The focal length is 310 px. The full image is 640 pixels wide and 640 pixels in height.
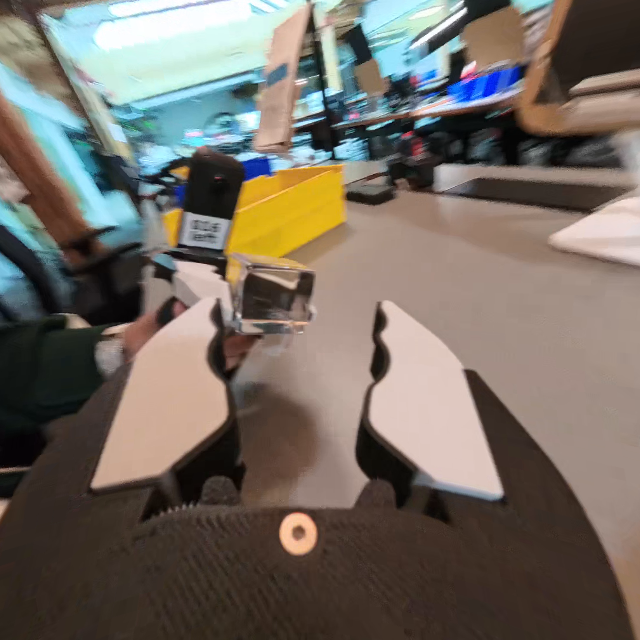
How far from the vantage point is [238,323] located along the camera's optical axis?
6.12 inches

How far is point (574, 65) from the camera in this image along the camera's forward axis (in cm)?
30.3

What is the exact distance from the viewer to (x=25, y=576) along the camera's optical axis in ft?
0.149

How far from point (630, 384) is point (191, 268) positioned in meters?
0.299

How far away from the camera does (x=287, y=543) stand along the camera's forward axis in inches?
1.99

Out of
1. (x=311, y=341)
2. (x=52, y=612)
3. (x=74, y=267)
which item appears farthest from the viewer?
(x=74, y=267)

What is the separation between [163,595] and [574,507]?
2.85 inches

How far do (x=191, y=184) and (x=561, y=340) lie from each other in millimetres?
323

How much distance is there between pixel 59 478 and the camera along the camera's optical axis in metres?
0.058

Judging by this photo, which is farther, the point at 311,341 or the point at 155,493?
the point at 311,341

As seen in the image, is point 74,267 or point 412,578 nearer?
point 412,578

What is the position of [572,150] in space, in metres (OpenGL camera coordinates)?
(1.174, 0.803, -1.557)

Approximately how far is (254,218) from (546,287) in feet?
1.235

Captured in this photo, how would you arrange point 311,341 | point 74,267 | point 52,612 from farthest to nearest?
point 74,267, point 311,341, point 52,612

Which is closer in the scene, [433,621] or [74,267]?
[433,621]

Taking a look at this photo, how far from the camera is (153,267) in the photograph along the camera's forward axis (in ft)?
0.660

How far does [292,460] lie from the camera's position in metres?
0.223

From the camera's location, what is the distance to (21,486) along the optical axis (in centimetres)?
5.6

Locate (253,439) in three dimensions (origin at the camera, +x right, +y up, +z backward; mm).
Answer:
(-54, -94, -244)

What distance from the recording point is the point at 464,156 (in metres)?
2.350

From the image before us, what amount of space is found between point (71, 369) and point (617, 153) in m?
3.643

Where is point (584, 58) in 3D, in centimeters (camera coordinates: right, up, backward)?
(23.5, 23.6, -29.7)
